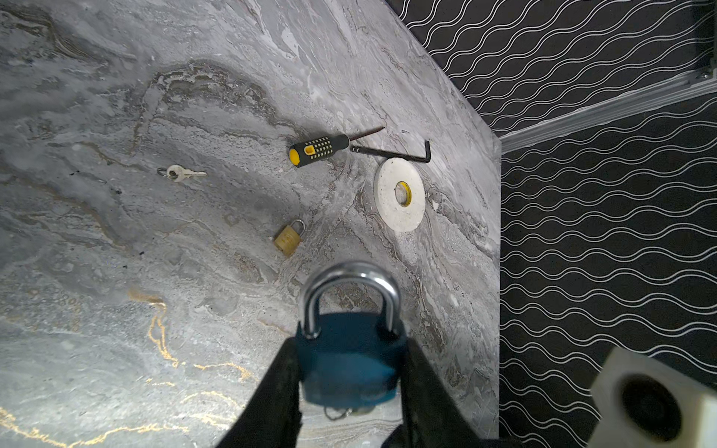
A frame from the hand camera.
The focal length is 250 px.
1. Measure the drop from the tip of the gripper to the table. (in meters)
roughly 0.200 m
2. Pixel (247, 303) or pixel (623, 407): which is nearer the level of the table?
pixel (247, 303)
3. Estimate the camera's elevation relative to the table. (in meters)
roughly 0.280 m
